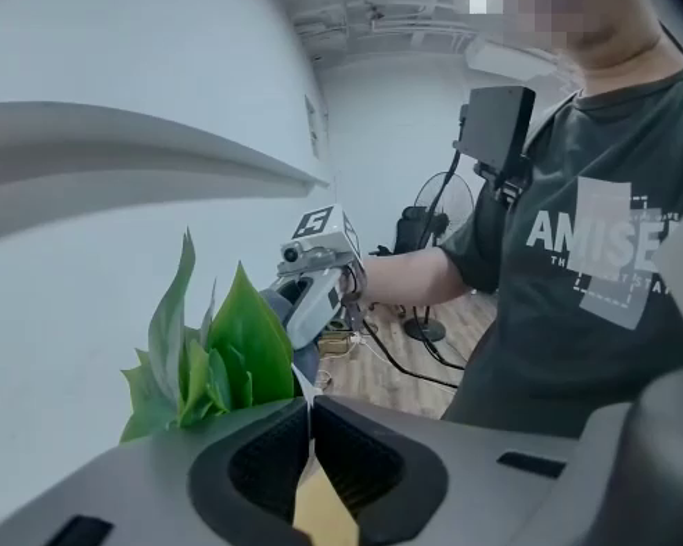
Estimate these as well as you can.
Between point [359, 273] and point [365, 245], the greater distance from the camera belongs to point [365, 245].
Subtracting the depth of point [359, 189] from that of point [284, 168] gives -146cm.
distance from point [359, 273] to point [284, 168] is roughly 115cm
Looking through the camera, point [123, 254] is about 34cm away.
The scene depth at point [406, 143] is 245cm.
